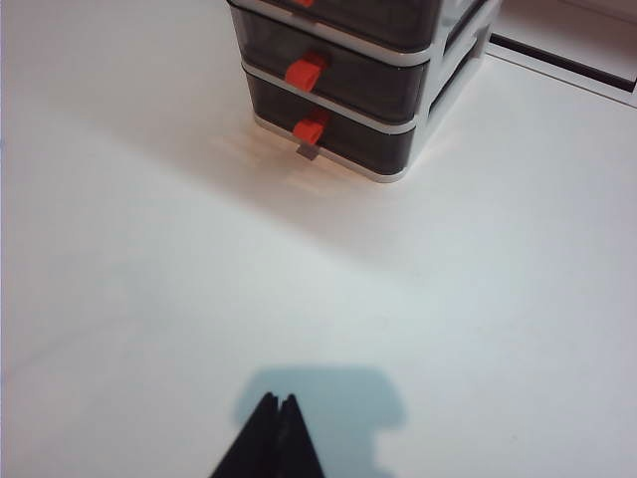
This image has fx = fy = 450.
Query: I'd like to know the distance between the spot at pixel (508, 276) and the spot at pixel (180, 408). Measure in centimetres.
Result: approximately 20.8 centimetres
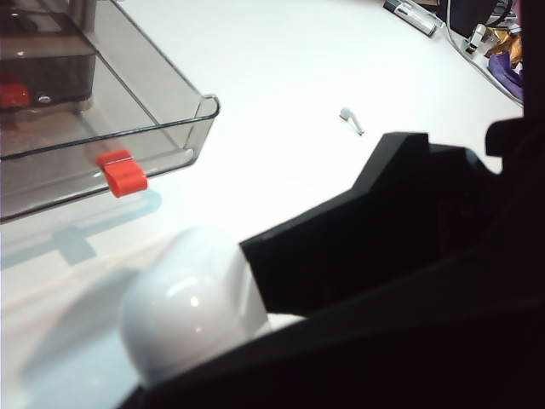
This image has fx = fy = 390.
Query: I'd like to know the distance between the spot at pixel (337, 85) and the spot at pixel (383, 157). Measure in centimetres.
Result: approximately 45.9 centimetres
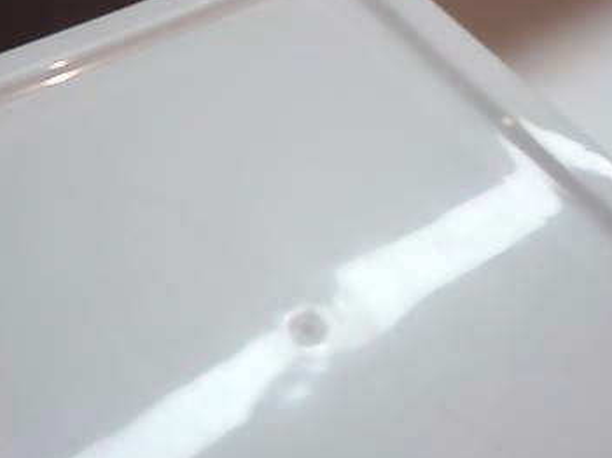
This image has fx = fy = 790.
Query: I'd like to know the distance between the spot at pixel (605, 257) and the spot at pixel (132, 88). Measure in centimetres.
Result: approximately 8.5 centimetres
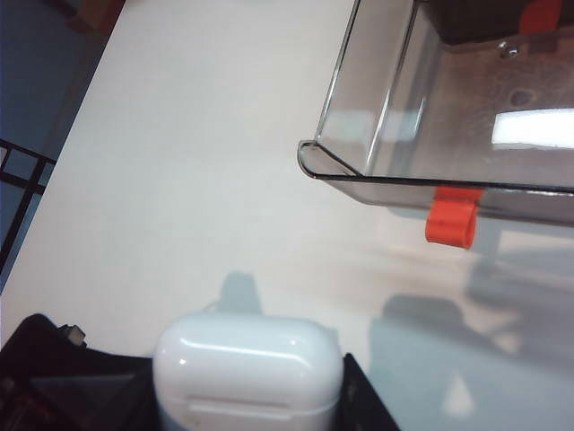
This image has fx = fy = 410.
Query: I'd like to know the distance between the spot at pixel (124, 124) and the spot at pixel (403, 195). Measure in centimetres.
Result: approximately 49.4 centimetres
